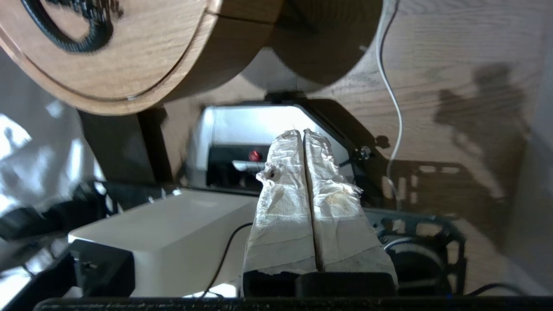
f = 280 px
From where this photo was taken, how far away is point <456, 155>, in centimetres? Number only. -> 80.1
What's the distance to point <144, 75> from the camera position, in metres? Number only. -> 0.319
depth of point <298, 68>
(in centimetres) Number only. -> 86.1
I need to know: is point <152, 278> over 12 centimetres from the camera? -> Yes
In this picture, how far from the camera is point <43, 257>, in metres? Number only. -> 0.539
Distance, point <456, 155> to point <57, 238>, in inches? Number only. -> 39.7
